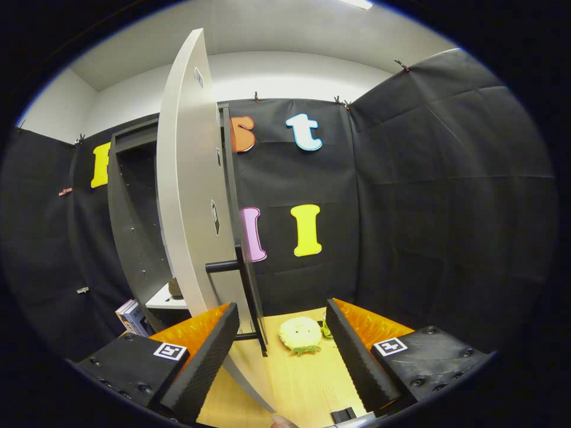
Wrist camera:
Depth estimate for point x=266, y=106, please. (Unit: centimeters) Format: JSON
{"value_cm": 104.7}

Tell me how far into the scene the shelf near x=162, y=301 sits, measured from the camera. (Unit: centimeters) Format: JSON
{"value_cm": 46.2}

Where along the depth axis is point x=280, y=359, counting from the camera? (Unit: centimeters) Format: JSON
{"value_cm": 49.3}

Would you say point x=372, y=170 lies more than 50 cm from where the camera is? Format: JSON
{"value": true}

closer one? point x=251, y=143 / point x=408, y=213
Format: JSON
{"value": "point x=408, y=213"}

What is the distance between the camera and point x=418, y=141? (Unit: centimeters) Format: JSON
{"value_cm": 67.5}

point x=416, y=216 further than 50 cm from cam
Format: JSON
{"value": true}

